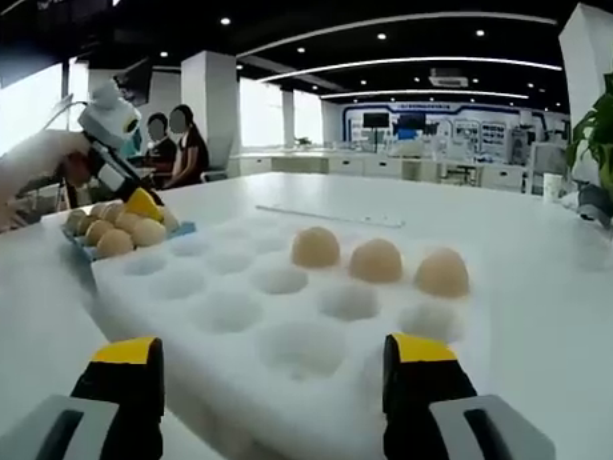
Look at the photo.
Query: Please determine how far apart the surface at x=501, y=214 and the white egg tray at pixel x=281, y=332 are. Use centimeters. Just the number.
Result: 57.2
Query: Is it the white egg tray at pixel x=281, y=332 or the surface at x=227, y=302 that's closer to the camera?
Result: white egg tray at pixel x=281, y=332
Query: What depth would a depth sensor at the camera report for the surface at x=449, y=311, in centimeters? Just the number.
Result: 15.5
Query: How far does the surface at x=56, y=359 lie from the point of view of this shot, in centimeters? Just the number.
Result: 11.7
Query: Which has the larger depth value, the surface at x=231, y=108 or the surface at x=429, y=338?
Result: surface at x=231, y=108
